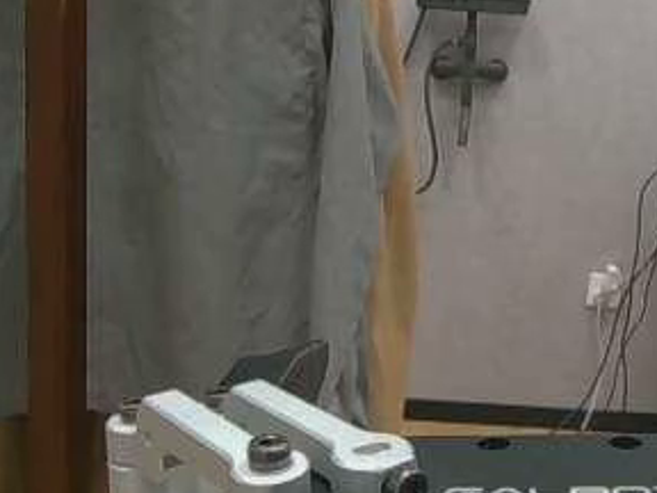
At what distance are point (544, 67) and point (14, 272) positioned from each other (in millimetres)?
1600

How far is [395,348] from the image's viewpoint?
0.97 metres

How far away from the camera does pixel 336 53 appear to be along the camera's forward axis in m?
0.86

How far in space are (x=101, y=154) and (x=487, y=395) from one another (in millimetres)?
1682

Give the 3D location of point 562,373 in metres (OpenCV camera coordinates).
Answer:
(0.615, 0.337, 2.352)

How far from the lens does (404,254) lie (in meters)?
0.99

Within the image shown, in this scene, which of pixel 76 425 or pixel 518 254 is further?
pixel 518 254

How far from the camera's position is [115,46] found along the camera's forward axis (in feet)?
2.92

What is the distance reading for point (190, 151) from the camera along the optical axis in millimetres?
893

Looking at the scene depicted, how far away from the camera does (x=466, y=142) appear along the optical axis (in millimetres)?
2202

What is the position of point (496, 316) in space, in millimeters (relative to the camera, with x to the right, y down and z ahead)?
(438, 183, 2346)

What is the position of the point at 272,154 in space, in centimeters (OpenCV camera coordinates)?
(-5.3, -9.1, 89.6)

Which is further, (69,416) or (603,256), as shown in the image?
(603,256)

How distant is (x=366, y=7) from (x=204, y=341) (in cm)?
36.3

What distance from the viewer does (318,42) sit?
0.88 m

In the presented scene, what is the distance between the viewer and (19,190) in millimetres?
877

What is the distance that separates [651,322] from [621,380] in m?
0.17

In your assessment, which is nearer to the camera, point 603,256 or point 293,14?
point 293,14

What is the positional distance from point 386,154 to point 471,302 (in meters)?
1.48

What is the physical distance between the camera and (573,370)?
2.35 metres

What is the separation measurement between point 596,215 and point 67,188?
1.70 meters
